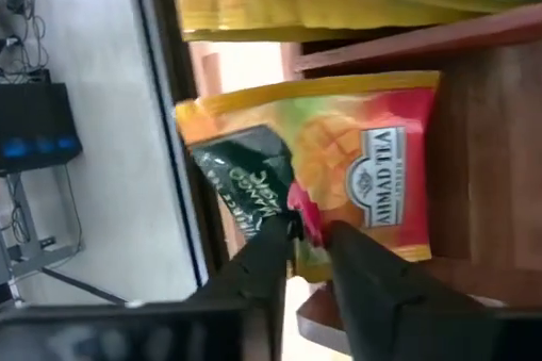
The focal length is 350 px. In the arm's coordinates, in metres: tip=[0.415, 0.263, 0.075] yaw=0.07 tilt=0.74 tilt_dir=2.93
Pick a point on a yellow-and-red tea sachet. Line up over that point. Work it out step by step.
Yellow-and-red tea sachet: pixel (364, 181)
Going straight down, the gripper lands at: (312, 233)
Error right in the image ≈ 0.009 m
Error up in the image ≈ 0.016 m
Image right, in the arm's axes = (cos(yaw), sin(yaw)) = (cos(0.07), sin(0.07)) = (0.998, 0.070)
Image up, in the arm's axes = (-sin(yaw), cos(yaw)) = (-0.070, 0.998)
Move = error right × image right + error up × image up = 0.009 × (0.998, 0.070) + 0.016 × (-0.070, 0.998) = (0.008, 0.017) m
New position = tip + move = (0.415, 0.263) + (0.008, 0.017) = (0.423, 0.280) m
Distance to move = √(0.008² + 0.017²) = 0.019 m
Lined up before the move (within 0.02 m)? 0.019 < 0.02, so yes
